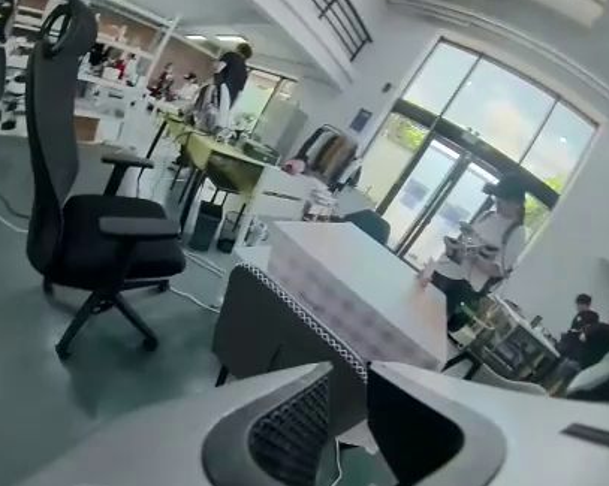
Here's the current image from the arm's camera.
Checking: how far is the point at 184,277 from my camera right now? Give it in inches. I'd say 55.2 in.
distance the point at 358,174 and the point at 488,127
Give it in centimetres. I'd say 253.0 cm.
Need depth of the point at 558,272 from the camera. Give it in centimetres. Somewhere near 212.1 cm.
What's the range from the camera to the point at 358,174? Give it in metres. Roughly 3.960 m.
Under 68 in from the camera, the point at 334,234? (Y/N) Y
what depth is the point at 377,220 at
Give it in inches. Close to 70.9 in.
